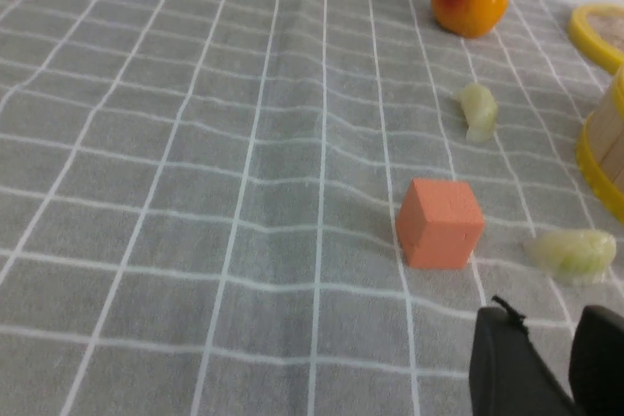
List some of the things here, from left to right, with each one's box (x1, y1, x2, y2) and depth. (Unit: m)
1. orange cube block: [396, 178, 484, 269]; 0.277 m
2. pale green vegetable piece: [457, 83, 498, 143]; 0.412 m
3. pale green vegetable piece: [525, 229, 616, 285]; 0.309 m

